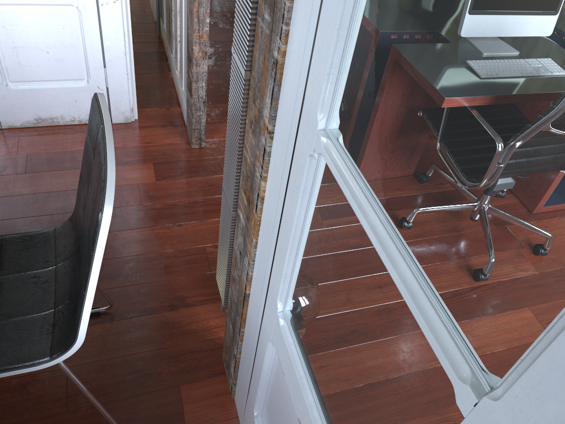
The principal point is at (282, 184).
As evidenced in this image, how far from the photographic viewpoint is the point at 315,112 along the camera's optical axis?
2.28 feet

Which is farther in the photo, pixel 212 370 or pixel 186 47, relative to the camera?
pixel 186 47

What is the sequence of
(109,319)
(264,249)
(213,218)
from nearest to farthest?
(264,249)
(109,319)
(213,218)

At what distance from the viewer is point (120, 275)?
1876 millimetres

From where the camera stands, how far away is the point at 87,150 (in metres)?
1.20

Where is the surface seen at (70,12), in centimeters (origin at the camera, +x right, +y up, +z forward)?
(-94, 77, 218)

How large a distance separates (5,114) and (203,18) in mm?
1124

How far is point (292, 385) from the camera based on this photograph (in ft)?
3.08

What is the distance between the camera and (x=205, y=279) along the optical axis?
192 centimetres

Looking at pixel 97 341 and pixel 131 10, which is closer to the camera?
pixel 97 341

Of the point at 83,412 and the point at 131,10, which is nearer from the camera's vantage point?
the point at 83,412

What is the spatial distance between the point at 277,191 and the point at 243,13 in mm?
354

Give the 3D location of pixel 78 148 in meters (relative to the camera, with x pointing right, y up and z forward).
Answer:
(-1.00, 0.18, 2.40)

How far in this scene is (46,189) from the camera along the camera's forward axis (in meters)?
2.16

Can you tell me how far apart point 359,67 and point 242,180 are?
0.59 metres

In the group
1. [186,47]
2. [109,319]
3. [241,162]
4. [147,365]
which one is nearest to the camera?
[241,162]

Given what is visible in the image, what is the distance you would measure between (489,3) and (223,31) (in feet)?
11.2

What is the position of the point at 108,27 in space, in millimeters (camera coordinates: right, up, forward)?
(-800, 723, 2246)

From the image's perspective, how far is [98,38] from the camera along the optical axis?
2278 millimetres

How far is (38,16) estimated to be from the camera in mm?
2148

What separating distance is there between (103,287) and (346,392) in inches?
52.7

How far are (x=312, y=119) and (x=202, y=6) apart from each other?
1.53 metres

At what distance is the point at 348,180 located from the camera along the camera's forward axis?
0.63 meters
